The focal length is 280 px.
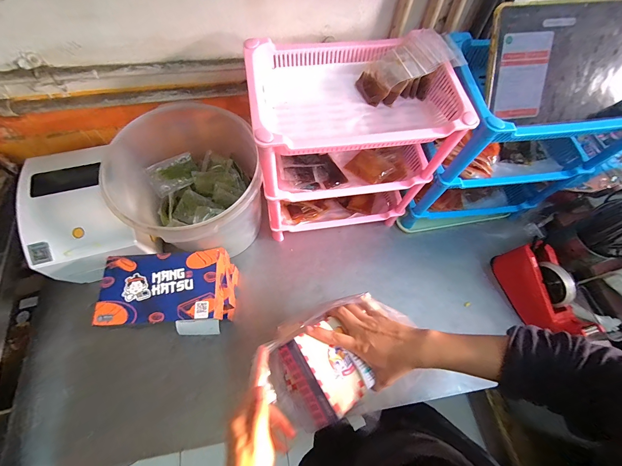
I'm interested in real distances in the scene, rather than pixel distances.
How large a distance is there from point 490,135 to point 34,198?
2.379ft

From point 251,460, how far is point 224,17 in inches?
23.01

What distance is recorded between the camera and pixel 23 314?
0.529 m

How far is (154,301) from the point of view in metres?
0.436

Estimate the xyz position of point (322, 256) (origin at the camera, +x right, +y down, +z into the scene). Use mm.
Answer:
(25, 55, 643)

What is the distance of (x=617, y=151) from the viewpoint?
0.520 metres

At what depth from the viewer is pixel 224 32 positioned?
1.500 ft

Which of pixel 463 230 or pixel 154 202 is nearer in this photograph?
pixel 154 202

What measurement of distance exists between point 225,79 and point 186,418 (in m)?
0.622

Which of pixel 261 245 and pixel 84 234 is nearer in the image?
pixel 84 234

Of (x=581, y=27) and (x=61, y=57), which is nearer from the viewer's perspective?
(x=581, y=27)

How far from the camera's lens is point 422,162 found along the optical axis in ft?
1.708

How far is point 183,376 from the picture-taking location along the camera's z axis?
1.747 ft

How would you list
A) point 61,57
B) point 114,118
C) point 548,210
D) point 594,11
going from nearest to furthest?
point 594,11, point 61,57, point 114,118, point 548,210

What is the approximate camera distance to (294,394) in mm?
385

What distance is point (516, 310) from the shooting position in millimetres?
607

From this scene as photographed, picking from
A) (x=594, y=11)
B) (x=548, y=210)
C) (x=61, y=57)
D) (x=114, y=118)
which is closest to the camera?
(x=594, y=11)

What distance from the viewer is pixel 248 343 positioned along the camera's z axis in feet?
1.868

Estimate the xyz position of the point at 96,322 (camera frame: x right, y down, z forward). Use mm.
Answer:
(-319, 133, 418)

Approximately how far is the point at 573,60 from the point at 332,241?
494mm

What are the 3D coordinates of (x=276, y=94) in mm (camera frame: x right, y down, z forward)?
(-54, -221, 447)

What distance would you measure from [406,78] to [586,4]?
261 mm

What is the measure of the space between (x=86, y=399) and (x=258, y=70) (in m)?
0.638
